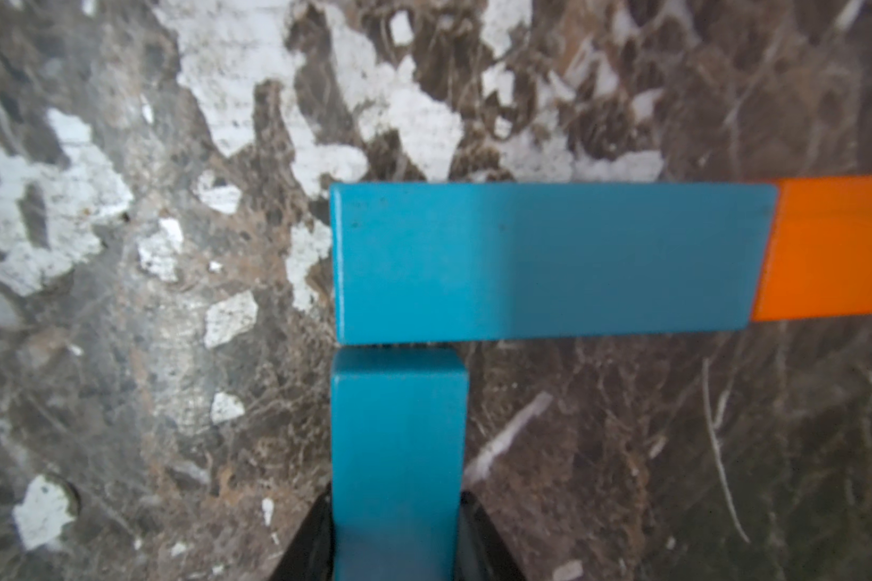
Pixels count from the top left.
In this picture, the teal neck block at column 544, row 261 is left of the gripper or right?
right
Would you say the end effector should go up or down, in its camera view, to point directly at the teal neck block at column 544, row 261?
up
How far is the teal neck block at column 544, row 261 from where the picture was taken in millimeters? Number only.
70
